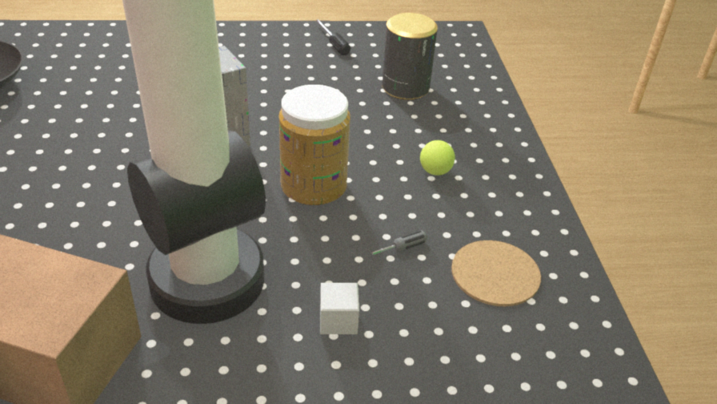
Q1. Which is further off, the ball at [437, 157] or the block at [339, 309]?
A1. The ball

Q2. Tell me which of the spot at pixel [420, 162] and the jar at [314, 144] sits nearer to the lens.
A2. The jar at [314, 144]

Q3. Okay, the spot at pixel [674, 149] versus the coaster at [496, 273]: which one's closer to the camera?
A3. The coaster at [496, 273]

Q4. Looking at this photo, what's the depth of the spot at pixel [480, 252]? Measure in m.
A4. 0.850 m

